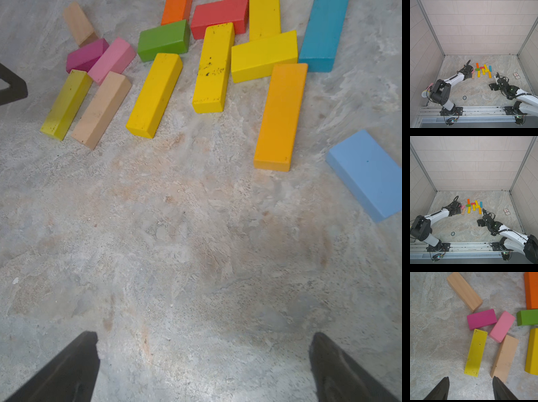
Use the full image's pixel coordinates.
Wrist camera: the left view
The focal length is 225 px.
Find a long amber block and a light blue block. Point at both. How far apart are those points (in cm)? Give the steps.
Long amber block: pixel (279, 116), depth ≈ 19.4 cm
Light blue block: pixel (374, 174), depth ≈ 16.1 cm
Difference in the image plane ≈ 7.6 cm
Depth difference = 19.4 - 16.1 = 3.3 cm
Distance = √(difference in the image plane² + depth difference²) = √(7.6² + 3.3²) = 8.3 cm
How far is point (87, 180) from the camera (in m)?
0.267
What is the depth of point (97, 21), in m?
0.347
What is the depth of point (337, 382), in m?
0.074
